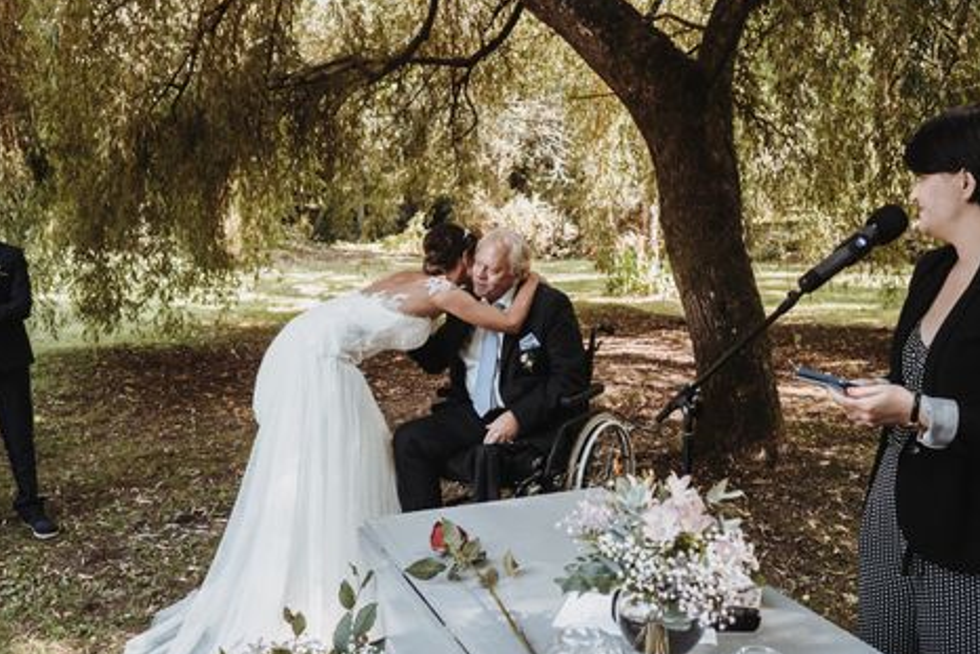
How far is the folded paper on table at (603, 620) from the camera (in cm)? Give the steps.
Opposite edges: (554, 616), (716, 633)
Actual size across the line of sight ≈ 35.3 cm
Size in the image = sqrt((716 - 554)^2 + (633 - 616)^2) = 163 px
Focal length ≈ 990 px
Depth = focal length * actual size / size in the image = 990 * 35.3 / 163 = 214.4 cm
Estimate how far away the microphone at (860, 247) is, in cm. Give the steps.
Opposite edges: (797, 283), (907, 213)
Actual size across the line of sight ≈ 29.6 cm
Size in the image = sqrt((907 - 797)^2 + (283 - 213)^2) = 130 px
Depth = focal length * actual size / size in the image = 990 * 29.6 / 130 = 225.4 cm
